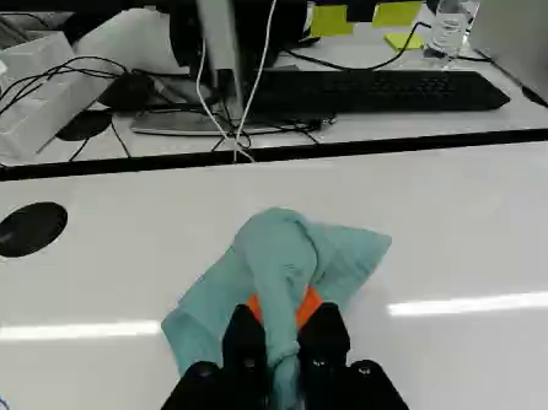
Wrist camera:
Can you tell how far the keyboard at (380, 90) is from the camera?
516 mm
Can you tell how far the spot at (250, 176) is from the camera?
432 mm
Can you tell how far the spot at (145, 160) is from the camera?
465 mm
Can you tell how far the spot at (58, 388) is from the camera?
248 mm
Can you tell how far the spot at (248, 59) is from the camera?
493 mm
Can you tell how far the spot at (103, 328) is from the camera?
286 mm
